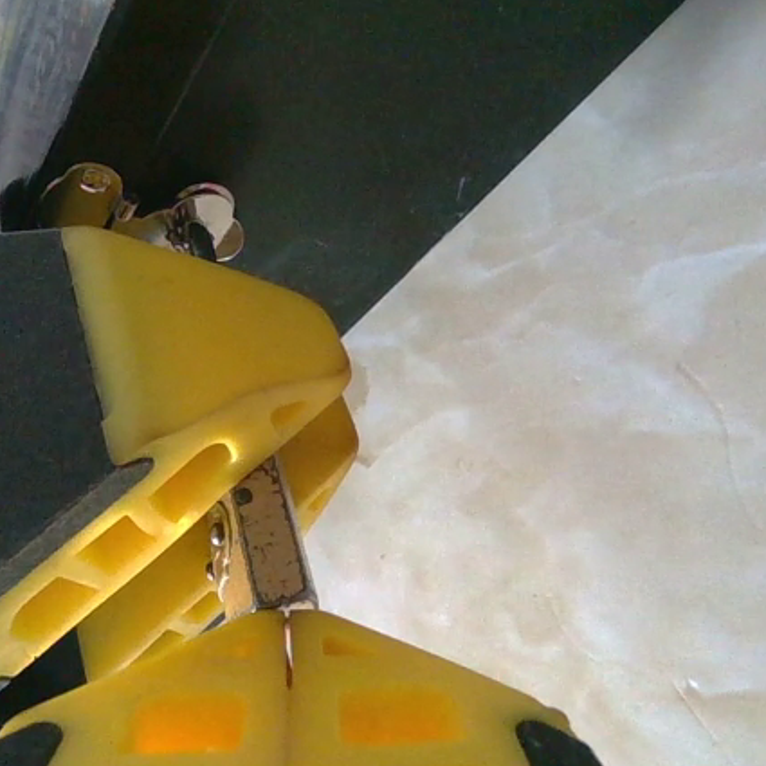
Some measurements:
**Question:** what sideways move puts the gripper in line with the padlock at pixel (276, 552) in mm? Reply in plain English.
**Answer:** The lateral move that lines the hand up with the padlock at pixel (276, 552) is 2 mm to the left.

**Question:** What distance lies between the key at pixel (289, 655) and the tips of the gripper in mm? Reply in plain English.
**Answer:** Distance from the claw tips to the key at pixel (289, 655) is estimated at 18 mm.

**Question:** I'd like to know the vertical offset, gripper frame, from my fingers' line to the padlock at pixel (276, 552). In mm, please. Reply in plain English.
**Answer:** On the wrist cam picture, the padlock at pixel (276, 552) is away from where the fingers aim, vertically, by 12 mm up.

